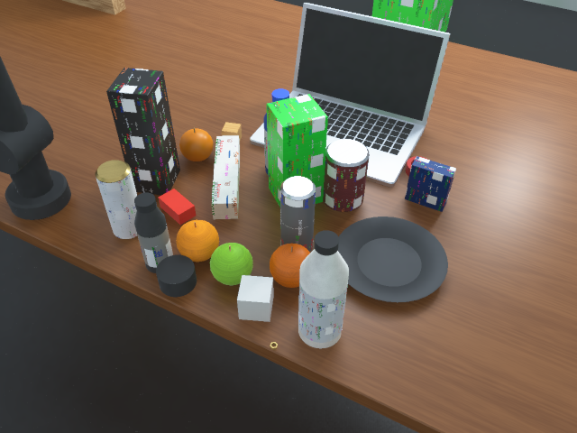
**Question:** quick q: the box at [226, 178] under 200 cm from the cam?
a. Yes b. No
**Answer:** a.

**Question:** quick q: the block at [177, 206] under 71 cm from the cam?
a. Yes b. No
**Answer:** b.

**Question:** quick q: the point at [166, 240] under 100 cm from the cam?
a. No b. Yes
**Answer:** b.

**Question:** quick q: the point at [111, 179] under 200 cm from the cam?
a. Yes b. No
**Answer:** a.

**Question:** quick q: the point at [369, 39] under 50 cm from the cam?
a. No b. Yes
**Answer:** a.

